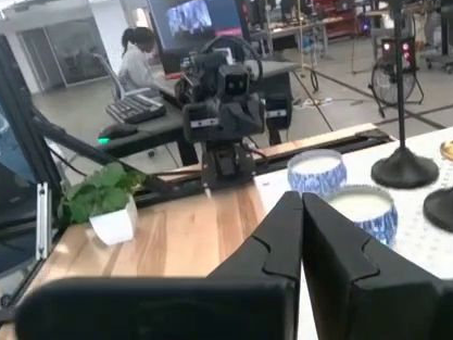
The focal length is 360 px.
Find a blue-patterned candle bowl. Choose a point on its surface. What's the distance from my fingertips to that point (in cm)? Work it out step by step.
Where the fingertips would meet: at (301, 206), depth: about 10.9 cm
Blue-patterned candle bowl: at (316, 171), depth: about 36.2 cm
Forward = object depth - fingertip depth = 36.2 - 10.9 = 25.3 cm
Right of the fingertips: about 4.0 cm
Down from the fingertips: about 0.7 cm
Total distance = sqrt(forward^2 + right^2 + down^2) = sqrt(25.3^2 + 4.0^2 + 0.7^2) = 25.6 cm
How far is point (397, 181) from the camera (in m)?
0.35
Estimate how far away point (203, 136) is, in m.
0.58
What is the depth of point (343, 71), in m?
4.71
